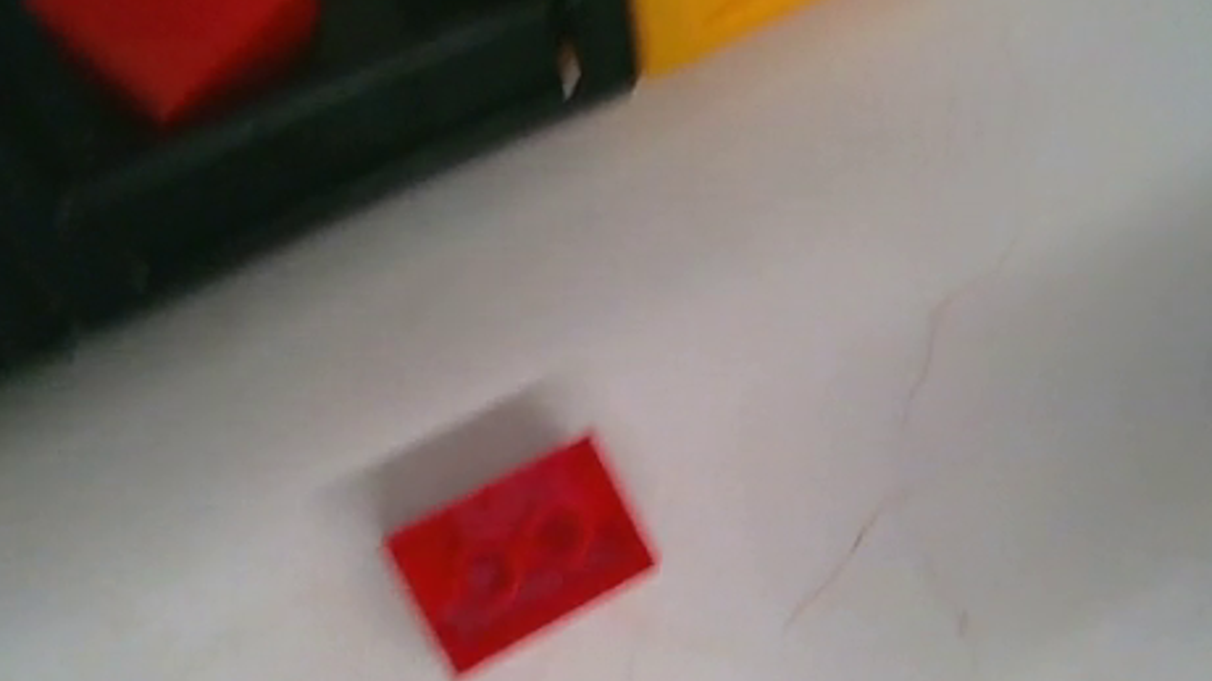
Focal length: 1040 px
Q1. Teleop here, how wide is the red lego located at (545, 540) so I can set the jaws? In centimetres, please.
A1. 2.9

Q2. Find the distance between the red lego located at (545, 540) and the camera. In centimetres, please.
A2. 20.9

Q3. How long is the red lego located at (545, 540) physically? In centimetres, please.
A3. 4.6

